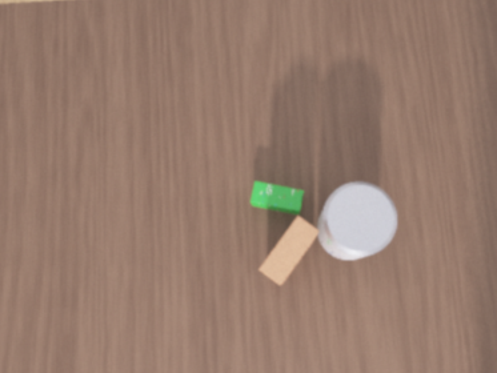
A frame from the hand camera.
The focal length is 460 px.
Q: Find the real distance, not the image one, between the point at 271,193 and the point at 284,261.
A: 0.129 meters
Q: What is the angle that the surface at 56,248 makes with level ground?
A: 0 deg
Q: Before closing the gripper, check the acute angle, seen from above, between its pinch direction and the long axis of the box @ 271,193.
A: 12 deg
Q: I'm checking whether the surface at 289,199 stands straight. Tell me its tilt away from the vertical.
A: 90 deg
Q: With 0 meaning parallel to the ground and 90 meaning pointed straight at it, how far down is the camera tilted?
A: 78 deg
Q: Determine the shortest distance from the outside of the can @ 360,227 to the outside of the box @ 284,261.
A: 0.007 meters
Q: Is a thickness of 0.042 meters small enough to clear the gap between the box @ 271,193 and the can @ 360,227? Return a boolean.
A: false
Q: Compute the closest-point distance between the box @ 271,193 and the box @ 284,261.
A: 0.018 meters
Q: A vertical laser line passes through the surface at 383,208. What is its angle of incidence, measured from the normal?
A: 1 deg
